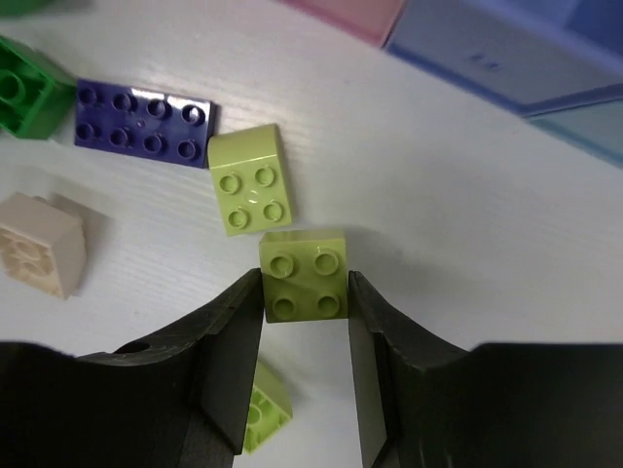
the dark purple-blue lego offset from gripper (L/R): 7.9 cm left.
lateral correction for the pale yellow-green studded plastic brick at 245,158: Left.
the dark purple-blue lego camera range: 17.6 cm.
